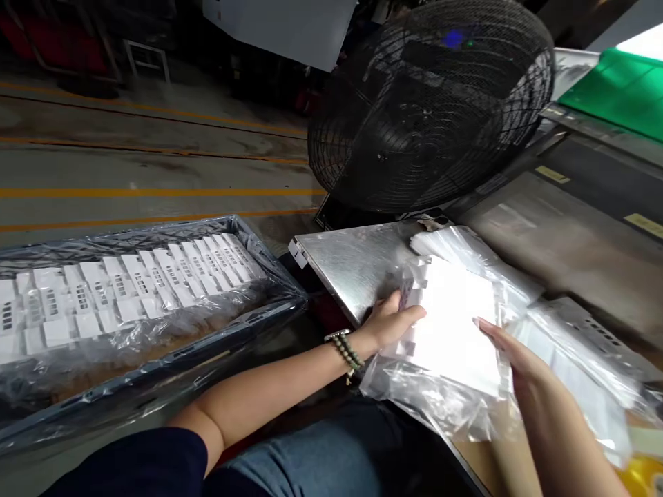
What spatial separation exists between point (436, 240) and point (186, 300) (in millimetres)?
627

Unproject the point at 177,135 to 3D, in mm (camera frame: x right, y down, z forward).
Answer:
(-1292, -1253, 1819)

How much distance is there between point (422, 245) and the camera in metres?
0.555

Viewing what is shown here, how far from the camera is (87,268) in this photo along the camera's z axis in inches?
19.26

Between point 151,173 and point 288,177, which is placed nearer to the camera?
point 151,173

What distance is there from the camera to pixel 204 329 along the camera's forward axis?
57.7cm

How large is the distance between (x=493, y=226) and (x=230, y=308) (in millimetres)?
794

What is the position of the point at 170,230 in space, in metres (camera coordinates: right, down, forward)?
(-0.413, -0.062, 0.552)

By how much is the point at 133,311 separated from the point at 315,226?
4.313 feet

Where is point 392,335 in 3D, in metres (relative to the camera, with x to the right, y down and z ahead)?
(0.077, 0.145, 0.271)

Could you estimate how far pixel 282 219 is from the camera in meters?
1.736

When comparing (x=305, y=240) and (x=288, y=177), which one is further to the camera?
(x=288, y=177)

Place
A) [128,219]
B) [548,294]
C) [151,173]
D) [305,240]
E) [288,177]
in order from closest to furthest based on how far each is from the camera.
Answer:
[305,240] → [548,294] → [128,219] → [151,173] → [288,177]

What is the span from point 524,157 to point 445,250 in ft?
1.182

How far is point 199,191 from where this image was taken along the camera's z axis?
1388 mm

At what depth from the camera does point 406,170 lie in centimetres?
59.2

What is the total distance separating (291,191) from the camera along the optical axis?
68.18 inches

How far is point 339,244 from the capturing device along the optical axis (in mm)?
497

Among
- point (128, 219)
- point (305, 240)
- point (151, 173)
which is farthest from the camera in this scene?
point (151, 173)

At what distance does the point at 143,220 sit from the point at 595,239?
2075 millimetres

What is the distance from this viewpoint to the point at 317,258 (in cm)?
44.0

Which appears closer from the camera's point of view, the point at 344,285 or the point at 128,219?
the point at 344,285

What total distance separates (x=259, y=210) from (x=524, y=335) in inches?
65.08
